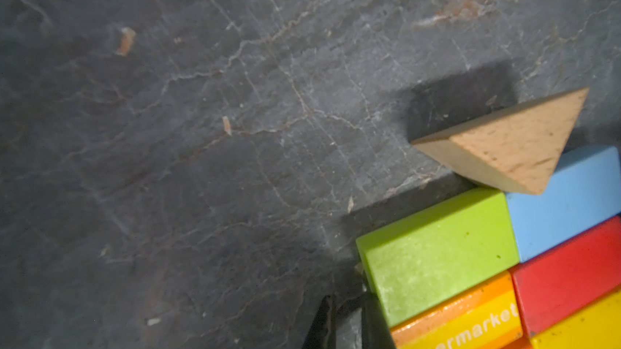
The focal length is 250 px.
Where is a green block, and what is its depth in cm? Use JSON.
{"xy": [445, 248], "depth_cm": 9.3}
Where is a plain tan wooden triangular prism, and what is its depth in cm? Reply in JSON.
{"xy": [503, 149], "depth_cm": 8.0}
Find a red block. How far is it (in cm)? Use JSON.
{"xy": [564, 279], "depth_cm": 10.7}
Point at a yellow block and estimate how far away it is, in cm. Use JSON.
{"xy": [598, 332], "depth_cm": 11.3}
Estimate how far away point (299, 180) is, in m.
0.095
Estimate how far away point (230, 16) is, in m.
0.087
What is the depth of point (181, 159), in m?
0.086
